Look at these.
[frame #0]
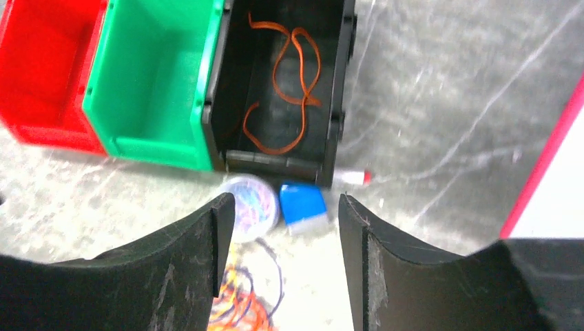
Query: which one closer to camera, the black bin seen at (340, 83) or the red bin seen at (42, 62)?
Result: the black bin
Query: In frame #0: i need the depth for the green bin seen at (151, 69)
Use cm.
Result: roughly 35.8 centimeters
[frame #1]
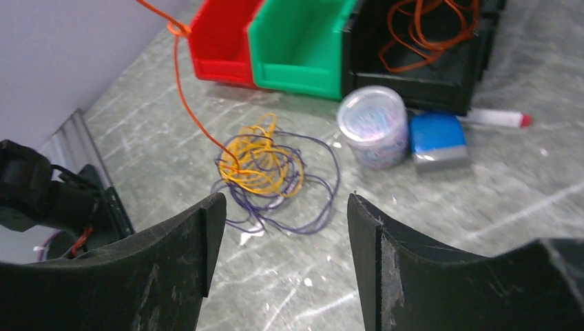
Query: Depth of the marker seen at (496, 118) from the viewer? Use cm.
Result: roughly 25.6 centimeters
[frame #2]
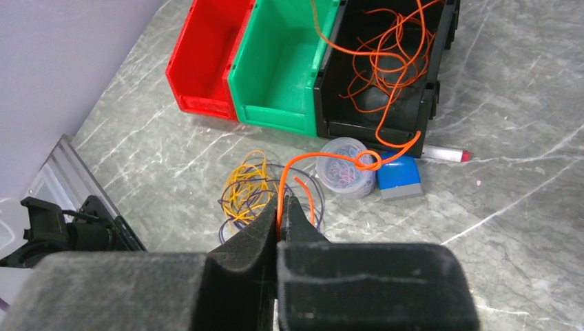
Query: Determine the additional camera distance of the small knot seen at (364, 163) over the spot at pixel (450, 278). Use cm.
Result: roughly 27.8 centimeters
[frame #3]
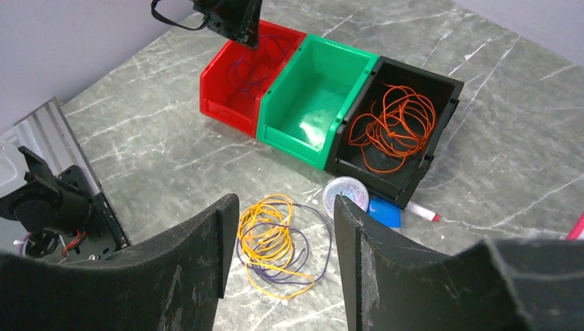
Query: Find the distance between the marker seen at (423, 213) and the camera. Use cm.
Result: roughly 40.2 centimeters
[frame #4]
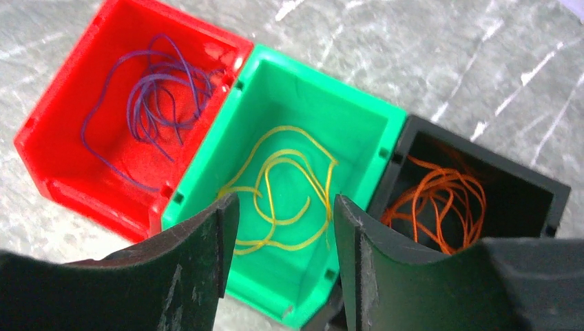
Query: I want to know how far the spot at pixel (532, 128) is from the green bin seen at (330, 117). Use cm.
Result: roughly 20.8 centimeters
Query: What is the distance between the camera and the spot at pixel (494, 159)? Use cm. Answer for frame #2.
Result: roughly 30.8 centimeters
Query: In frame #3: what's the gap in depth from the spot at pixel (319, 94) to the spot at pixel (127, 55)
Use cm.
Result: roughly 14.5 centimeters
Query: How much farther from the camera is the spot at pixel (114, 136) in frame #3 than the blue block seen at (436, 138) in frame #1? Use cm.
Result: 30.1 centimeters
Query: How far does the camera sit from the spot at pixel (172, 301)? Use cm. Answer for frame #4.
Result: roughly 7.0 centimeters
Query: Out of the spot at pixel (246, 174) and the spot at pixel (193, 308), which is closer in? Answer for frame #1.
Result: the spot at pixel (193, 308)
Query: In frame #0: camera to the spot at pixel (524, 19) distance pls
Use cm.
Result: roughly 31.5 centimeters
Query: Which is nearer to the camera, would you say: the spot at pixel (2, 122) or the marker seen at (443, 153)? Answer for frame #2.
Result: the marker seen at (443, 153)
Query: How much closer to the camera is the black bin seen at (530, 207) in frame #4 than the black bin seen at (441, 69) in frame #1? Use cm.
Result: 9.2 centimeters
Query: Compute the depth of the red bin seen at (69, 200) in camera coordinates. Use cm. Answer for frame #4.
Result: roughly 23.9 centimeters
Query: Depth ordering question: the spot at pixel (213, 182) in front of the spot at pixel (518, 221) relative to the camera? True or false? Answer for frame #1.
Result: false
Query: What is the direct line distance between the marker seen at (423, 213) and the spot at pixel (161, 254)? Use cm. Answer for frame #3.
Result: roughly 38.9 centimeters
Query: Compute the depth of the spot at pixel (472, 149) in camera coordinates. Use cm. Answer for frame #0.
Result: roughly 30.3 centimeters
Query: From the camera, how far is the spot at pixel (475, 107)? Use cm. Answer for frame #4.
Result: roughly 29.3 centimeters
